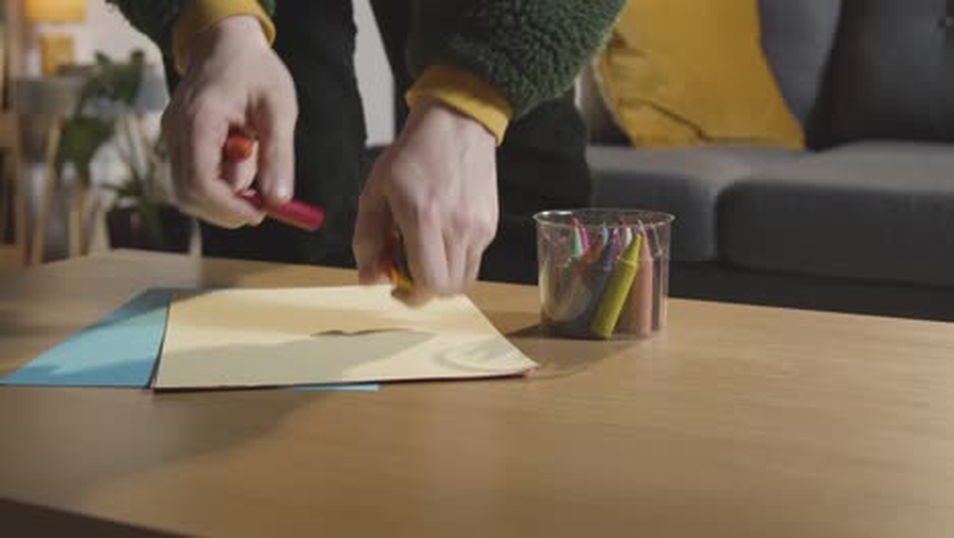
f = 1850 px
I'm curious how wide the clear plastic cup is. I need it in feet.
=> 0.3 ft
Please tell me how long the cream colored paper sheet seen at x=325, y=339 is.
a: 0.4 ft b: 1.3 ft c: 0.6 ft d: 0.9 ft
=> d: 0.9 ft
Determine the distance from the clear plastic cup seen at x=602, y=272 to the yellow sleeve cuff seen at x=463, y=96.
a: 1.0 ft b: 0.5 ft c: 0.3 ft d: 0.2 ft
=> b: 0.5 ft
